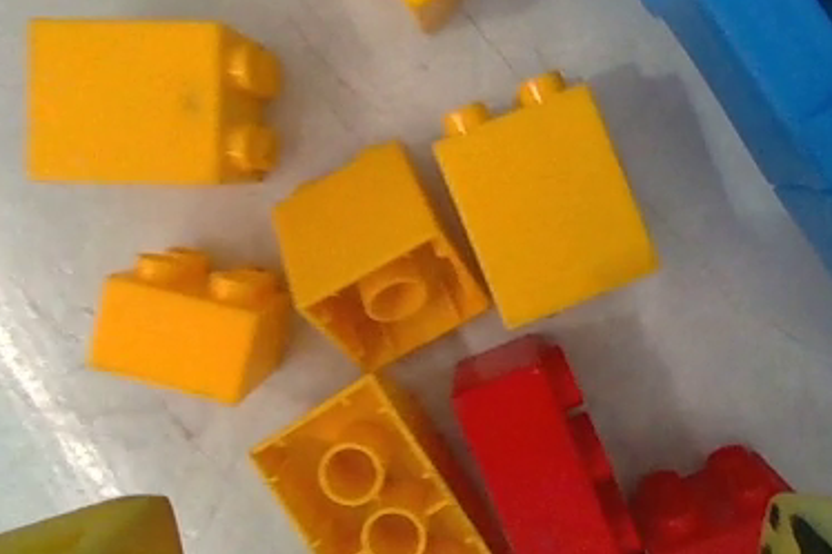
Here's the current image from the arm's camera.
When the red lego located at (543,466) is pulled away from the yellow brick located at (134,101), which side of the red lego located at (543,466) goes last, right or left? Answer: left
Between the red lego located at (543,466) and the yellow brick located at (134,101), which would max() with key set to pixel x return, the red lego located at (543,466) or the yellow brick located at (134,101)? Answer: the red lego
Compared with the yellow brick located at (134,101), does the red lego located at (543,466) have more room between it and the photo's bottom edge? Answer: no
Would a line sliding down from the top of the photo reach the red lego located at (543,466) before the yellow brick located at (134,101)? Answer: no
